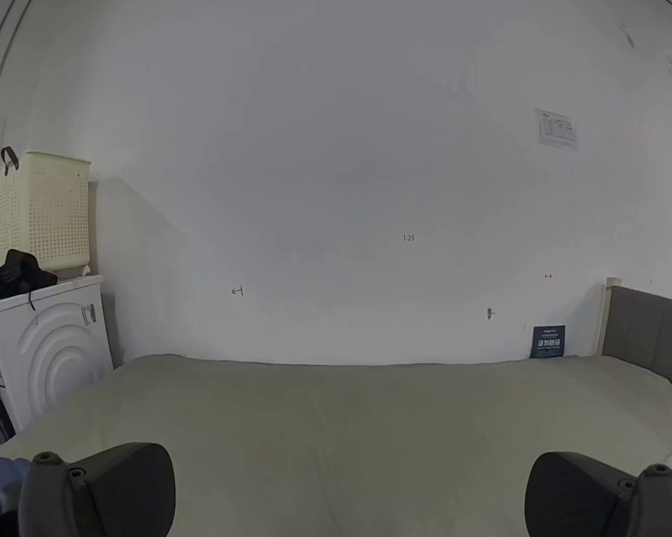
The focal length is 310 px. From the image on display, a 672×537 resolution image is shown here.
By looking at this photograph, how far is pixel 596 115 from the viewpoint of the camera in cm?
104.5

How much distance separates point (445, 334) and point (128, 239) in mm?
1391

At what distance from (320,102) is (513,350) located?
126.4cm

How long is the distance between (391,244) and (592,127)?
45.30 inches

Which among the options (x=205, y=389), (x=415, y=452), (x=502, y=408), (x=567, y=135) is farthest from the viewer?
(x=567, y=135)

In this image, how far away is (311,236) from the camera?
1151 mm

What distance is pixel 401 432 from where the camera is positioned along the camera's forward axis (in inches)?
26.00

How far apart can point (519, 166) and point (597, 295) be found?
2.295ft

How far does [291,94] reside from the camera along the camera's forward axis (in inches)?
43.64

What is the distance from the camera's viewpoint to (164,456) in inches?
3.11

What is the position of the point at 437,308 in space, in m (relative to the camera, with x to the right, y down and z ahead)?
(0.388, 0.147, 1.148)

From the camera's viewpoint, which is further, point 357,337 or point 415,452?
point 357,337

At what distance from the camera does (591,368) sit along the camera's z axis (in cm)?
89.0

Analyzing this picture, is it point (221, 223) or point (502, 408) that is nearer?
point (502, 408)

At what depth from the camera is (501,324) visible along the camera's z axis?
1.142 metres

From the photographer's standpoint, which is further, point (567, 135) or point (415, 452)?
point (567, 135)

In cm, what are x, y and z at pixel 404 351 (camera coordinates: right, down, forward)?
(26.5, 32.0, 116.3)

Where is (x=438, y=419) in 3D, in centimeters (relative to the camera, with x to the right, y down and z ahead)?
(26.1, 38.2, 70.9)

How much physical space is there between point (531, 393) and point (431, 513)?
0.597 metres

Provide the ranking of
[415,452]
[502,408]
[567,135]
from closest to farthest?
[415,452] → [502,408] → [567,135]

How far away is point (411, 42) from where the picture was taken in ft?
3.496

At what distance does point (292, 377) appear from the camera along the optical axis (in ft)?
3.283

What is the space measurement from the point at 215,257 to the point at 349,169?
60.8 centimetres
